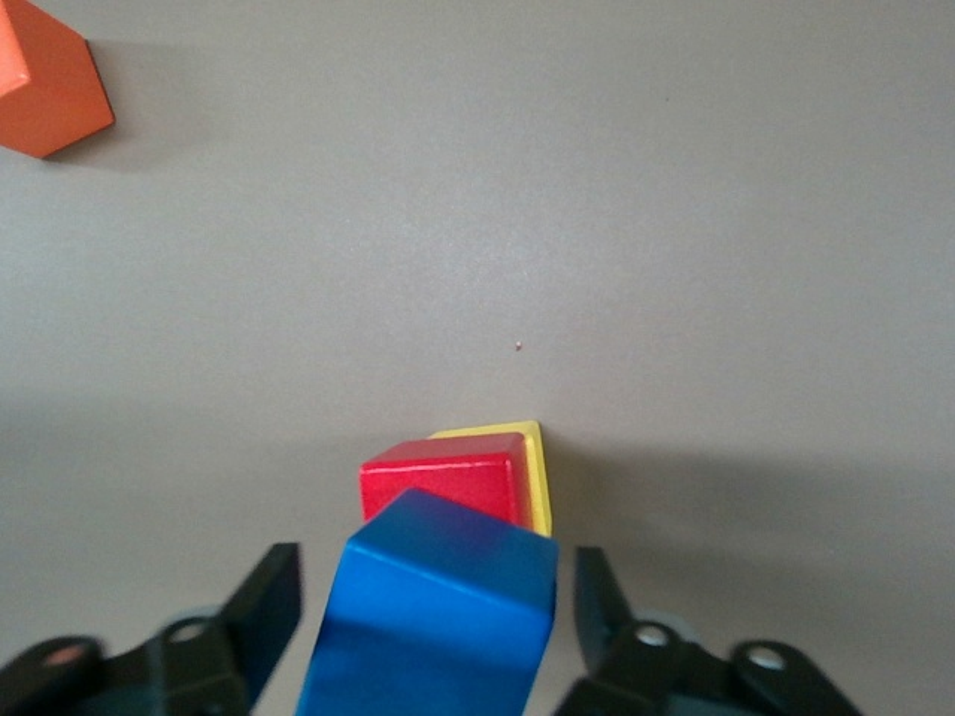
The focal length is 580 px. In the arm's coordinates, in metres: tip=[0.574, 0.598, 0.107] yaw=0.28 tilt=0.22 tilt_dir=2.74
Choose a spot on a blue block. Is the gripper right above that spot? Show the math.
Blue block: at (436, 627)
Spot straight below the gripper: (443, 570)
Offset right in the picture ≈ 0.008 m
Offset up in the picture ≈ 0.002 m
Picture right, in the arm's axes = (cos(yaw), sin(yaw)) = (cos(0.28), sin(0.28)) = (0.961, 0.276)
Picture up, in the arm's axes = (-sin(yaw), cos(yaw)) = (-0.276, 0.961)
Move = offset right · picture right + offset up · picture up = 0.008 · (0.961, 0.276) + 0.002 · (-0.276, 0.961) = (0.007, 0.004) m
New position = tip + move = (0.574, 0.598) + (0.007, 0.004) = (0.581, 0.602) m
Distance to move = √(0.007² + 0.004²) = 0.008 m
Lined up (within 0.02 m)? 0.008 < 0.02, so yes
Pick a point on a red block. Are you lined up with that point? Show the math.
Red block: at (475, 470)
Spot straight below the gripper: (443, 570)
Offset right in the picture ≈ 0.008 m
Offset up in the picture ≈ 0.027 m
Picture right, in the arm's axes = (cos(yaw), sin(yaw)) = (cos(0.28), sin(0.28)) = (0.961, 0.276)
Picture up, in the arm's axes = (-sin(yaw), cos(yaw)) = (-0.276, 0.961)
Move = offset right · picture right + offset up · picture up = 0.008 · (0.961, 0.276) + 0.027 · (-0.276, 0.961) = (0.000, 0.028) m
New position = tip + move = (0.574, 0.598) + (0.000, 0.028) = (0.574, 0.626) m
Distance to move = √(0.000² + 0.028²) = 0.028 m
Lined up (within 0.02 m)? 0.028 ≥ 0.02, so no
